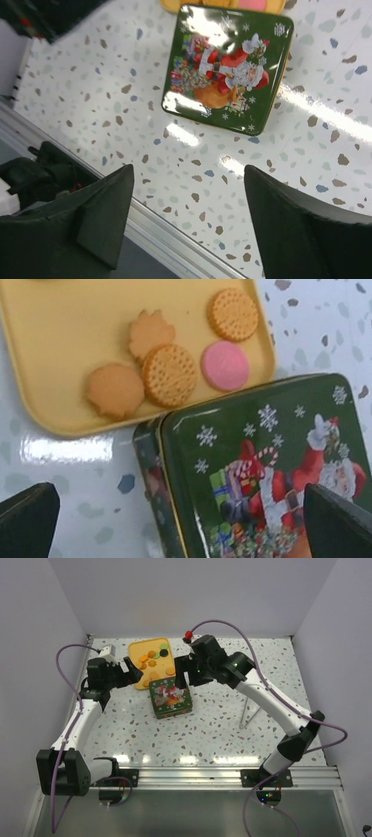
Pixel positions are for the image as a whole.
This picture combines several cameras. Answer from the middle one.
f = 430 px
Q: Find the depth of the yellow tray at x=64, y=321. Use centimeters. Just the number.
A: 31.9
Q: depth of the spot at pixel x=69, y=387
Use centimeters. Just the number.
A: 31.2
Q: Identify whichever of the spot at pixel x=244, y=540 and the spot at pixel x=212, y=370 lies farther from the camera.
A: spot at pixel x=212, y=370
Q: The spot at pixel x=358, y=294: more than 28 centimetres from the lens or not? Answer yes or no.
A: Yes
